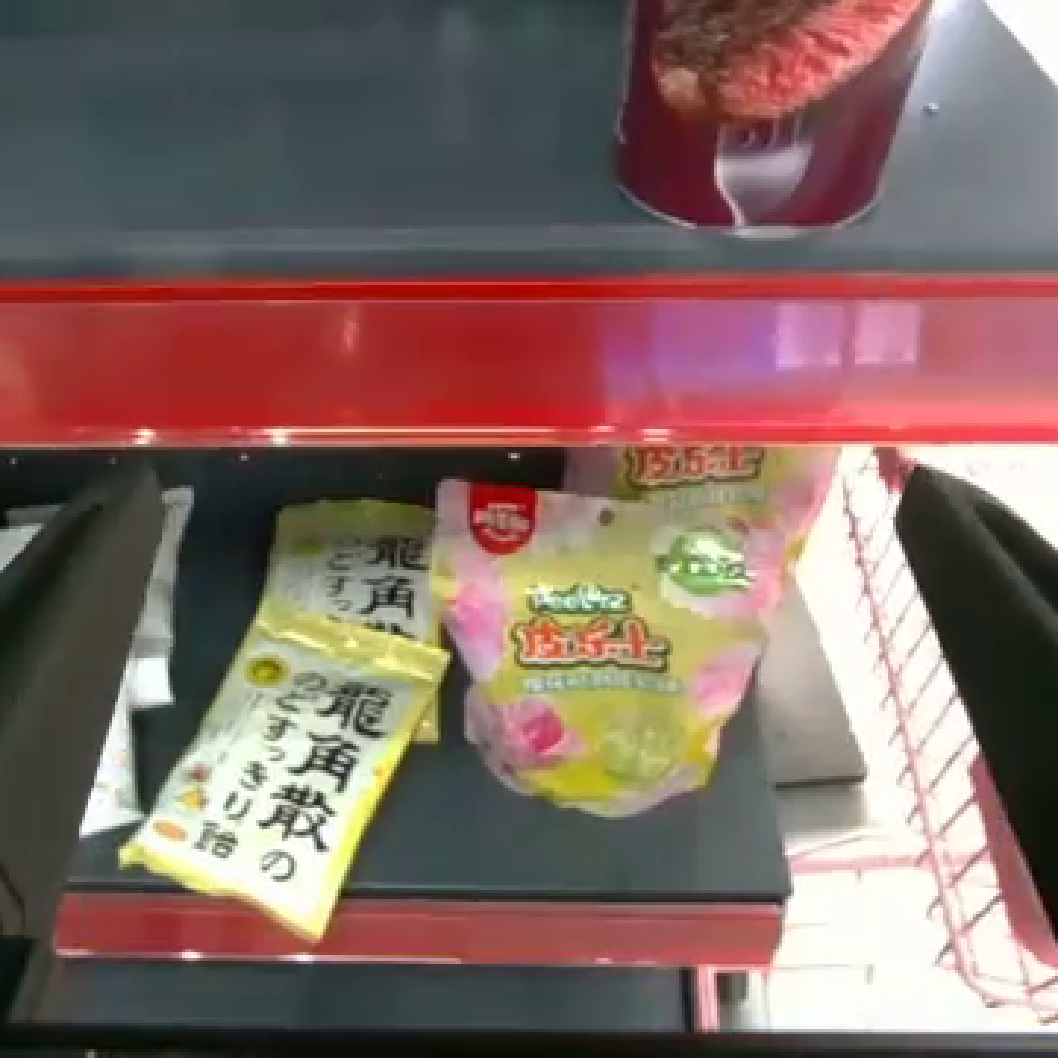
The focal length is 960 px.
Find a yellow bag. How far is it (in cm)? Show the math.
Location: (310, 747)
Endpoints: (220, 895), (348, 627)
Apparent span = √((348 − 220)² + (895 − 627)²) = 297 px
Physical span ≈ 18.3 cm
Distance = focal length × physical span ÷ apparent span = 960 × 18.3 ÷ 297 = 59.2 cm
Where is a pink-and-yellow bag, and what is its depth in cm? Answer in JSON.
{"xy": [618, 636], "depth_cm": 49.4}
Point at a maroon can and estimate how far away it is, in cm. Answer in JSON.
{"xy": [765, 107], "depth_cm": 20.5}
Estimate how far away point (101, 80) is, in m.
0.303
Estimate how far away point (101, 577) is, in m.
0.103
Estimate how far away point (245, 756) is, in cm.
57.8
